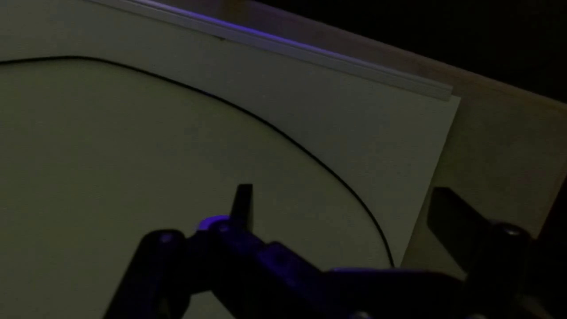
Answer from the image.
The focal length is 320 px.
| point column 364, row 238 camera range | 42.3 centimeters |
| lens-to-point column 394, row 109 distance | 39.5 centimeters |
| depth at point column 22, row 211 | 41.1 centimeters |
